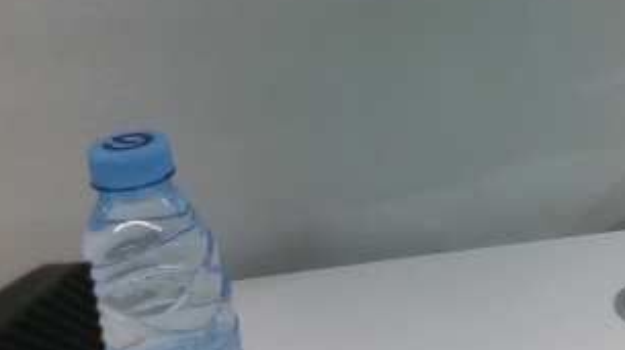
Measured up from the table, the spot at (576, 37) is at 13 cm.
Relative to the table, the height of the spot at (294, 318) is 0 cm.
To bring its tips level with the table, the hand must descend 22 cm.
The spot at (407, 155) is 5 cm above the table.
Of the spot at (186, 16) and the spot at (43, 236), the spot at (186, 16) is higher.
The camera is 28 cm above the table.
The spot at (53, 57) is 14 cm above the table.
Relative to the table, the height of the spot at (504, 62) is 11 cm.
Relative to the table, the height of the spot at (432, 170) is 4 cm.
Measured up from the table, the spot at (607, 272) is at 0 cm.
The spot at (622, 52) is 11 cm above the table.
